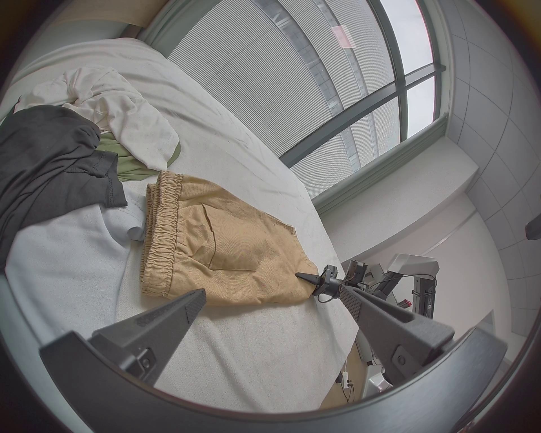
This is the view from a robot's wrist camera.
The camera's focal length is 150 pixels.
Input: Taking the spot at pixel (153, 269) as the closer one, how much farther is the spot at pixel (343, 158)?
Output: approx. 144.3cm
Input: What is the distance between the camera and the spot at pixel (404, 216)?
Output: approx. 149.0cm
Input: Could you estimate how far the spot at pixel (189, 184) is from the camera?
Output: approx. 19.6cm
